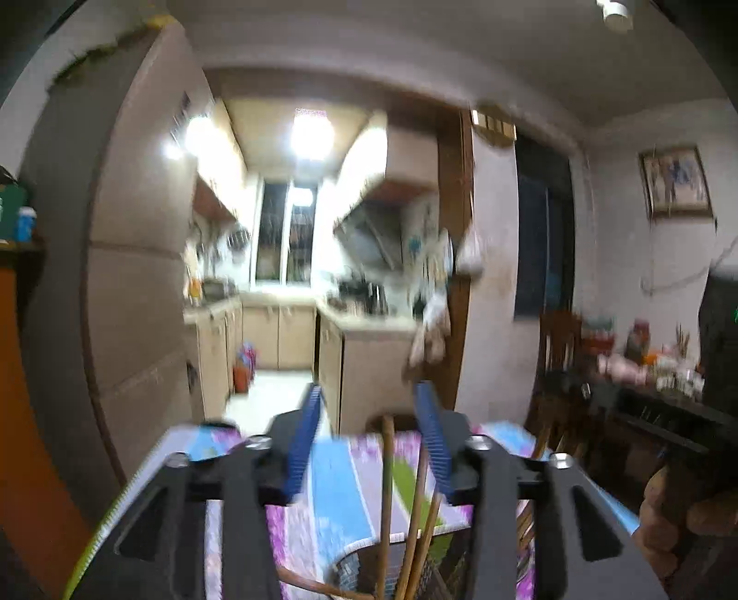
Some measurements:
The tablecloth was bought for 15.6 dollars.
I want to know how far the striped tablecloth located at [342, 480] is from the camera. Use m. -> 0.41m
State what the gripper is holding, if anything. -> The gripper doesn't appear to be holding anything; its jaws are open around some thin wooden sticks.
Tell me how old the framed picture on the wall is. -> Can't tell from the photo.
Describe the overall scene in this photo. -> The view looks across a table with a colourful patterned cloth into a lit kitchen with pale cabinets, a counter and a window at the back. A tall fridge stands on the left, and on the right there is a framed picture on the wall above a cluttered surface. Gripper jaws and several thin sticks in a dark holder are in the foreground.
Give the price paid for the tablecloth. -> 15.6 dollars
